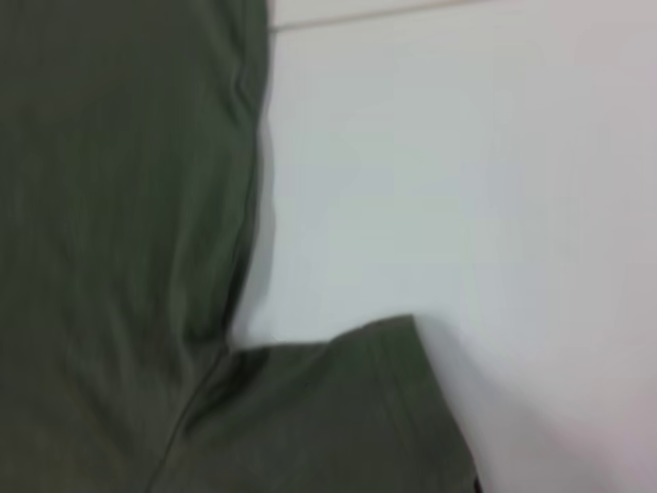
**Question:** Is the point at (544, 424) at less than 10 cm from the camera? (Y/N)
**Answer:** N.

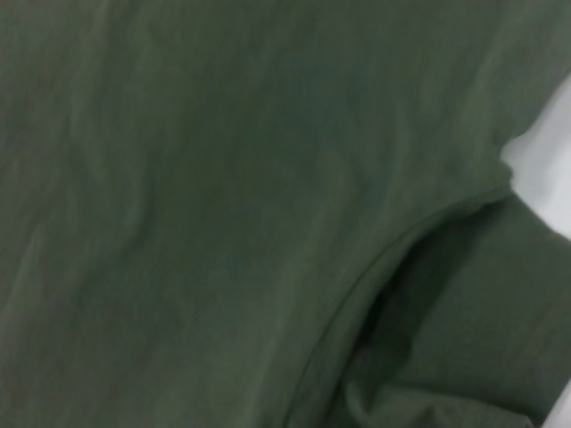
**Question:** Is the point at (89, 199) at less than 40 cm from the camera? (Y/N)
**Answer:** Y.

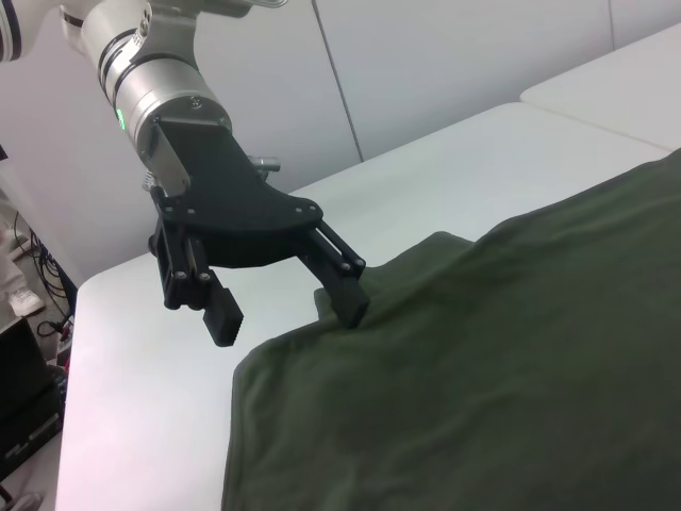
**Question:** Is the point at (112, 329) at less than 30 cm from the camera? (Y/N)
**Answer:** N.

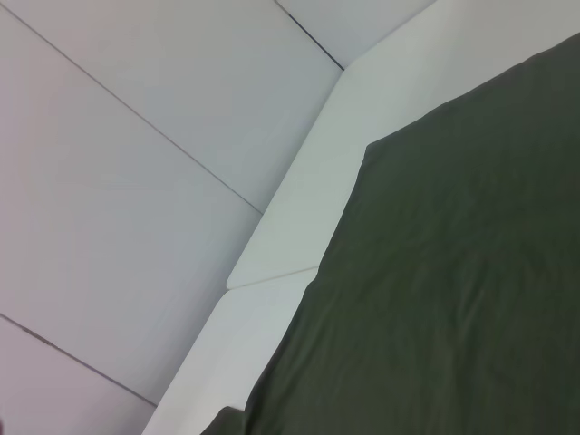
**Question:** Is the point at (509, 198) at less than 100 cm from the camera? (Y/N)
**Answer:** Y.

